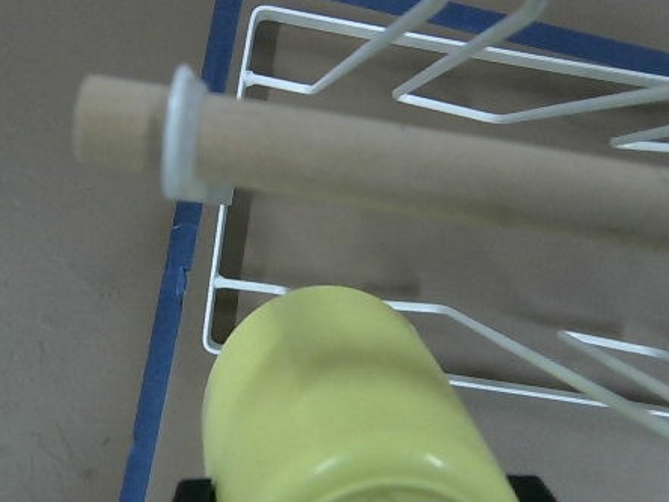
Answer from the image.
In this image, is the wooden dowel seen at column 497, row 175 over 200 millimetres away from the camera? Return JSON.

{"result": false}

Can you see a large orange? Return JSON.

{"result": false}

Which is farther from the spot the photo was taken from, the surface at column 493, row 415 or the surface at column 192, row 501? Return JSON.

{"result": "surface at column 493, row 415"}

